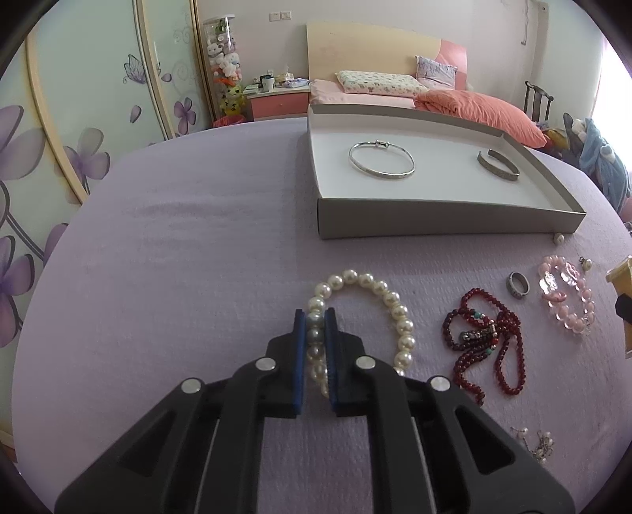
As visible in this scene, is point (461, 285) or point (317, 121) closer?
point (461, 285)

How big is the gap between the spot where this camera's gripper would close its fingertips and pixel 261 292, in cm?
3.7

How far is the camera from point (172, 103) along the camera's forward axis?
109.1 centimetres

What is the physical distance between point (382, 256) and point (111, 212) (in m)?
0.29

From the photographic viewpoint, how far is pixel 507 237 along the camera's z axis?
0.541ft

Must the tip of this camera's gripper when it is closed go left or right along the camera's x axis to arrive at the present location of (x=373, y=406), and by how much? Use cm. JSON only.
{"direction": "right", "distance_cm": 1.6}

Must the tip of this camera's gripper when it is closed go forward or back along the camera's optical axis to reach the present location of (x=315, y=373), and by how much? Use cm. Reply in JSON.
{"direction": "back", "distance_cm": 2.3}

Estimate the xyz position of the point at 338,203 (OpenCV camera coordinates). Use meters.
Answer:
(0.014, -0.032, 0.140)

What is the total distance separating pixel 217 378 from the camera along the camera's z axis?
0.361 feet

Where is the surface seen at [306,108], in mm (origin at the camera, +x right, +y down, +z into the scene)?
(-62, -1124, 1587)

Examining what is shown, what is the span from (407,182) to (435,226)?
0.221ft

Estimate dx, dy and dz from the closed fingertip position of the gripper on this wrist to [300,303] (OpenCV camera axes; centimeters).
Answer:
(-0.8, -0.9, 0.7)

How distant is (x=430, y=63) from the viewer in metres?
1.36

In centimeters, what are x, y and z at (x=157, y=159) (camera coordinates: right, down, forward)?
(-22.7, -14.3, 27.6)

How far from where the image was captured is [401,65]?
148.1cm

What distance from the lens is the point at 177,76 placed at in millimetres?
1066

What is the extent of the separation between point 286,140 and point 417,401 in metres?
0.28

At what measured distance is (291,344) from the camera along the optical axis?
0.09m

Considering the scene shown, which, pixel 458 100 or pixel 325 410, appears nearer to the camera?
pixel 325 410

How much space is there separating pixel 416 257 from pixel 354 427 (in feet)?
0.37

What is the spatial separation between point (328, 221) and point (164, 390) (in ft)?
0.47

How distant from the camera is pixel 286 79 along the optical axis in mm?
1501

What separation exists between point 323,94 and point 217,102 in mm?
910

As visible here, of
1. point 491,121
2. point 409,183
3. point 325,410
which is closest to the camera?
point 325,410

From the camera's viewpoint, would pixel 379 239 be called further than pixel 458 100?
No

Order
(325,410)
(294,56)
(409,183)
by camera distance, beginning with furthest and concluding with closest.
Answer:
(294,56) > (409,183) > (325,410)

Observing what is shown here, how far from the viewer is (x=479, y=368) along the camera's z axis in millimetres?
105
